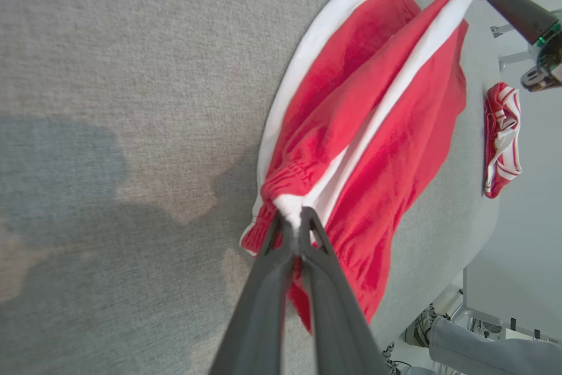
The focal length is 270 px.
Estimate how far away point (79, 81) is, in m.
0.107
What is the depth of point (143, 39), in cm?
12.1
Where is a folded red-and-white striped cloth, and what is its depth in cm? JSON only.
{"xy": [503, 137], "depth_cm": 43.7}
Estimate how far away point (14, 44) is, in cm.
9.3
